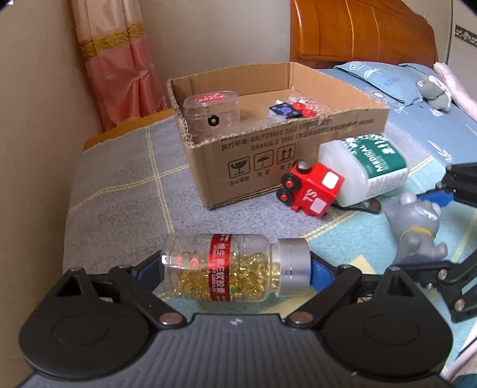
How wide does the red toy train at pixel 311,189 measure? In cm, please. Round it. My estimate is 5 cm.
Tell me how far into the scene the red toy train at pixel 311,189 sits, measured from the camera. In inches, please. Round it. Estimated at 7 in.
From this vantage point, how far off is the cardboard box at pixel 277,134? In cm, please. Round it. I'd estimate 18 cm.
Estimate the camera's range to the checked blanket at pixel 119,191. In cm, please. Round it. Its depth is about 25 cm.
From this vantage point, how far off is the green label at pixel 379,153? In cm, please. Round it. Roughly 18 cm from the viewpoint.
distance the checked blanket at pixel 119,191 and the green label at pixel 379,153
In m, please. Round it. Estimated: 0.29 m.
